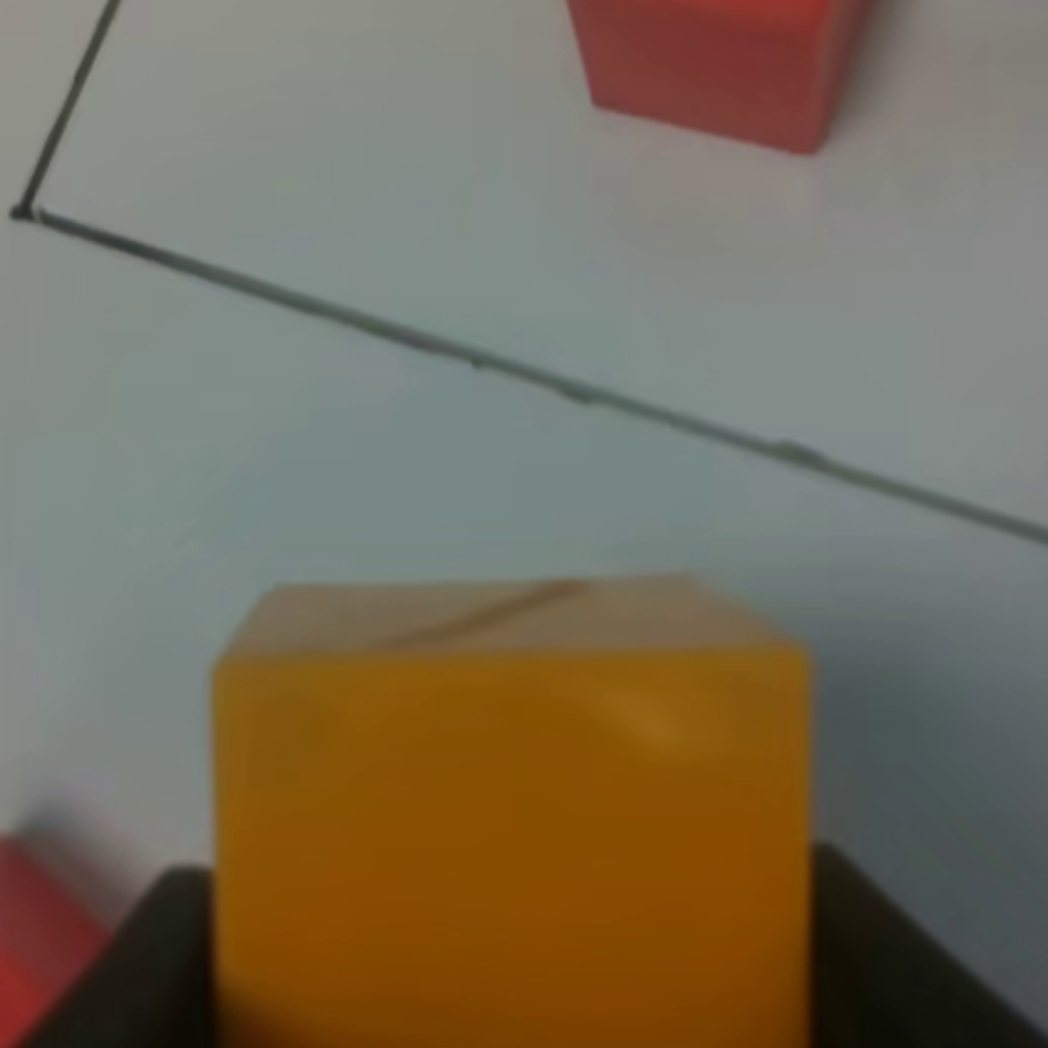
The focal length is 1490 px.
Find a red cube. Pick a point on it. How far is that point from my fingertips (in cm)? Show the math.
Where the fingertips would meet: pixel (484, 945), depth ≈ 12.0 cm
Red cube: pixel (721, 43), depth ≈ 22.5 cm
Ahead = object depth - fingertip depth = 22.5 - 12.0 = 10.5 cm
Right of the fingertips ≈ 3.9 cm
Down from the fingertips ≈ -10.8 cm
Distance = sqrt(ahead^2 + right^2 + down^2) = sqrt(10.5^2 + 3.9^2 + (-10.8)^2) = 15.6 cm
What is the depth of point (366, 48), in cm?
27.5
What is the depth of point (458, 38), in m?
0.27
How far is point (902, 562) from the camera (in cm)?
22.3
